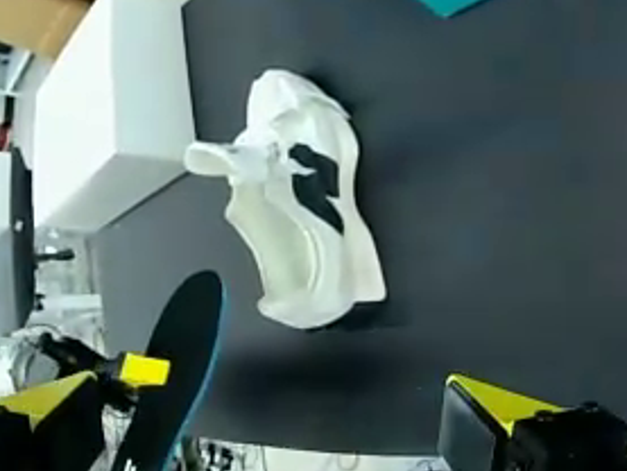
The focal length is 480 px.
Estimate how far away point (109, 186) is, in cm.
71.3
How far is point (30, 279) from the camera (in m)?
1.561
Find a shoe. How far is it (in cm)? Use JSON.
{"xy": [288, 166], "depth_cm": 45.5}
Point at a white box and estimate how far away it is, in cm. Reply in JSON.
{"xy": [114, 100], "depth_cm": 61.8}
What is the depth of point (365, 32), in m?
0.494
